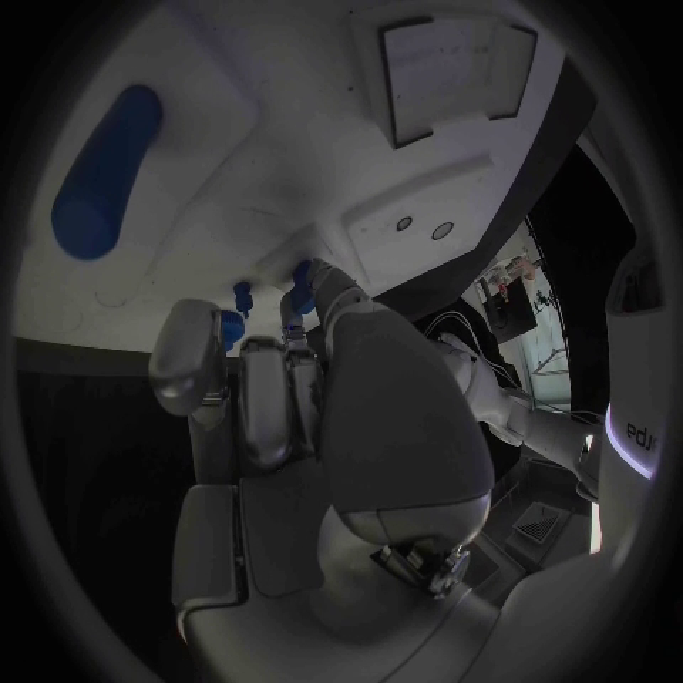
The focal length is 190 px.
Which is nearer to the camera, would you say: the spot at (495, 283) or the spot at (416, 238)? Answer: the spot at (416, 238)
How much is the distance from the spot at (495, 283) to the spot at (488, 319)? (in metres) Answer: 0.235 m
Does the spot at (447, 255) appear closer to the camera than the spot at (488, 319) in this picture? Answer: yes
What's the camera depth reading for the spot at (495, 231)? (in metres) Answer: 0.194 m
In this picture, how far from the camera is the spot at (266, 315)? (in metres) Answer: 0.200 m
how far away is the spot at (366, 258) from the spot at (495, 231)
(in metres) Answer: 0.211 m
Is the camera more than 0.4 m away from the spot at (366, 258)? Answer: no
